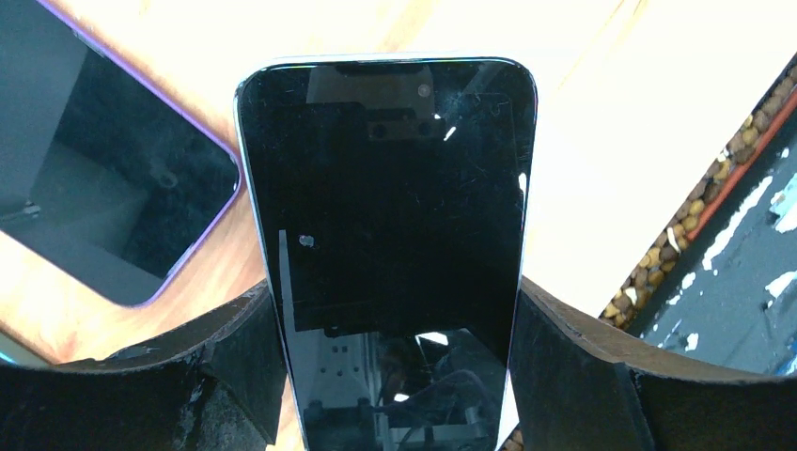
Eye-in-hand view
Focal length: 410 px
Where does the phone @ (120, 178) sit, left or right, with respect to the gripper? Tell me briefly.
Left for the phone @ (120, 178).
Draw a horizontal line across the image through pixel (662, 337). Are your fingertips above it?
Yes.
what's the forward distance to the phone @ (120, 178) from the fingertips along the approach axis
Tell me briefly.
1.7 centimetres ahead.
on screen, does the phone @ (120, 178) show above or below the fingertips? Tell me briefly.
In the image, the phone @ (120, 178) is above the fingertips.
